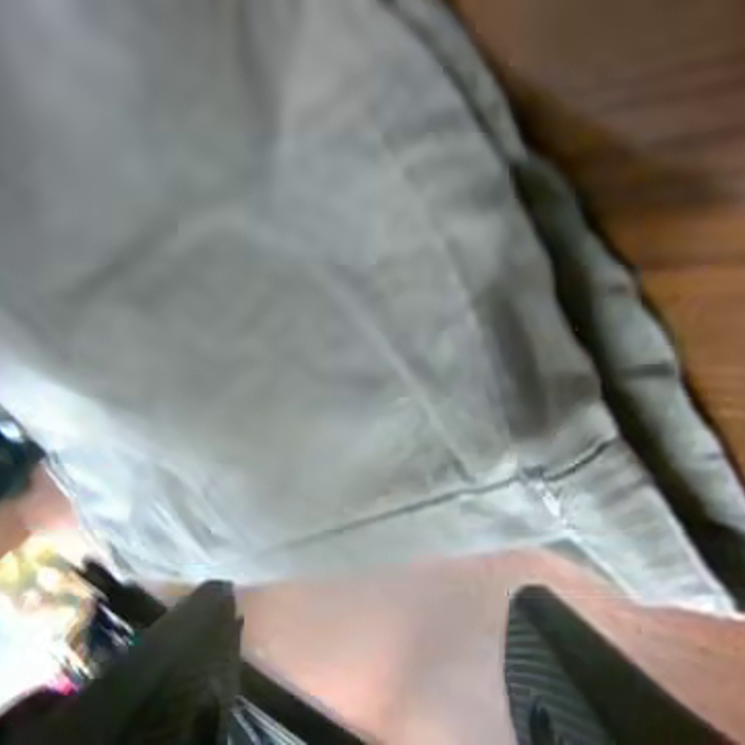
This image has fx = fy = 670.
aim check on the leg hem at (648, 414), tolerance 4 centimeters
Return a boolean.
False
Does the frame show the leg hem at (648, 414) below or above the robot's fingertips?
Above
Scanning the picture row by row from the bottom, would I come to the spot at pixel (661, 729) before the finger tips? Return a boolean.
True
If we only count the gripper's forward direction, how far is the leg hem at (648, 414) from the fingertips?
1.6 inches
